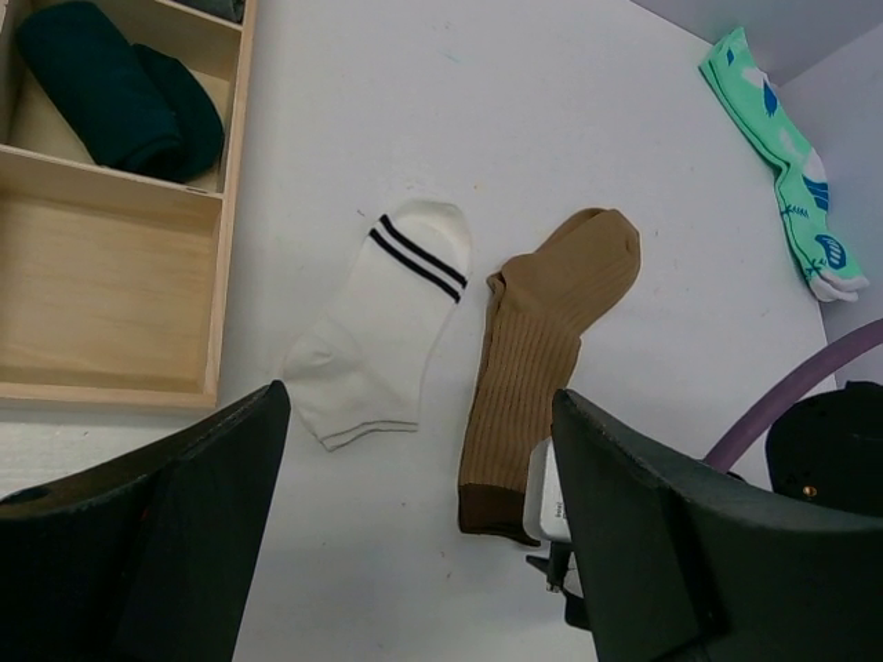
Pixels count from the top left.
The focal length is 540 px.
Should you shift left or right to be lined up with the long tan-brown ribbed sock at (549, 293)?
Right.
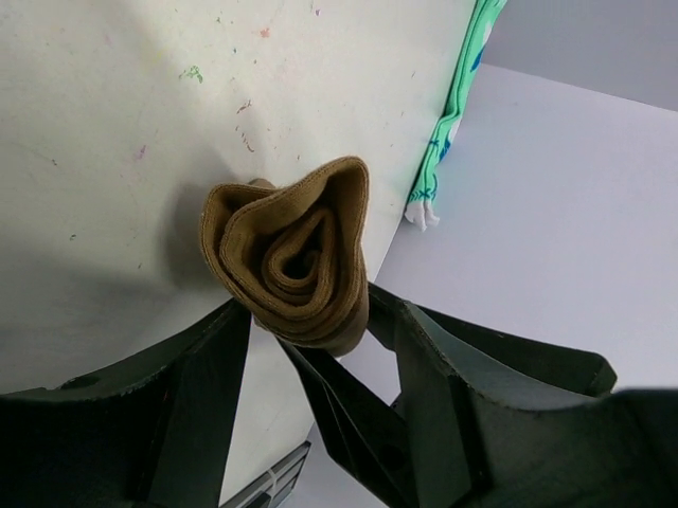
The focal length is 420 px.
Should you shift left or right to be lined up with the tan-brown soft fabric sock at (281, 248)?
Left.
